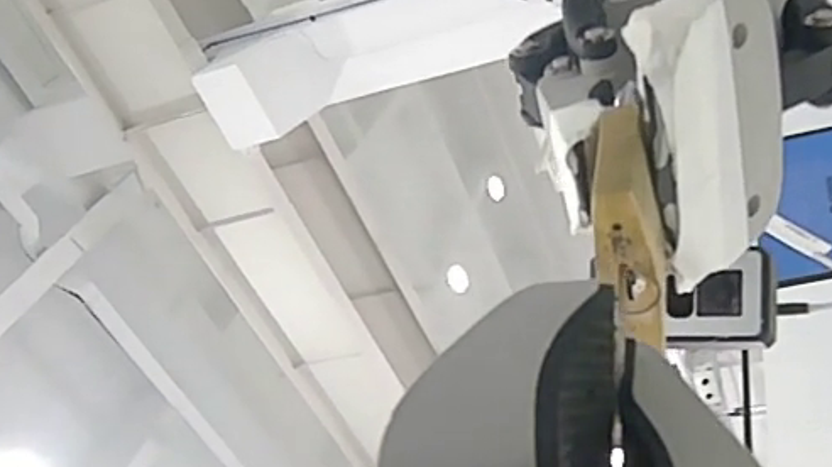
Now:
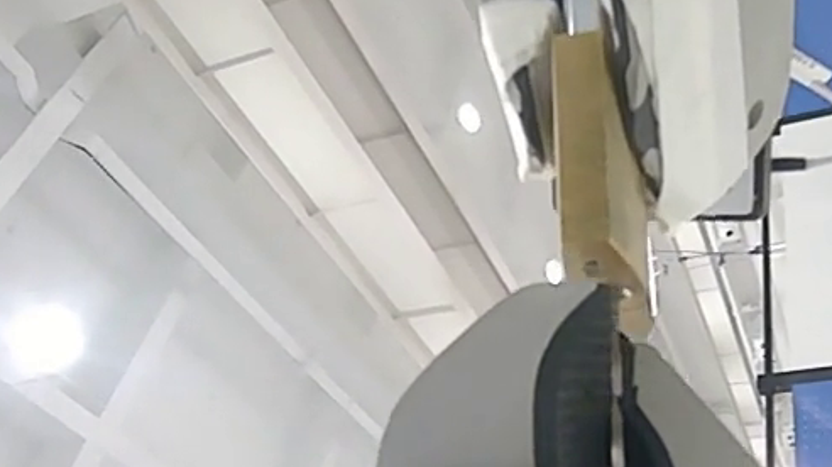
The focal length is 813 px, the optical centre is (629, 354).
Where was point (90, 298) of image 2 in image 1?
[63, 443]
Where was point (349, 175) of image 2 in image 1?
[335, 330]
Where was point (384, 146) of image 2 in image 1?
[374, 303]
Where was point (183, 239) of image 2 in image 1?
[165, 387]
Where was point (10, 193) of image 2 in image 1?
out of view
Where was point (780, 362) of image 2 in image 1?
out of view
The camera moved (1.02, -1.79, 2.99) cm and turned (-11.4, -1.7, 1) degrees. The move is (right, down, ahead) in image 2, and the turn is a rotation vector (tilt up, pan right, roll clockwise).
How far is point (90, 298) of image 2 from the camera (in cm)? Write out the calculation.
Same point in image 1: (63, 443)
Lens distortion: too large to triangulate
Depth by eye ≈ 272.6 cm
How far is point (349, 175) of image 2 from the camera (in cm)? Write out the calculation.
Same point in image 1: (335, 330)
Lens distortion: small
With the camera's turn undone = (335, 330) rotated by (11.4, 1.7, -1) degrees = (353, 171)
Parallax in x = 353 − 349 = 4 px, too small to triangulate
Depth by eye ≈ 371.9 cm
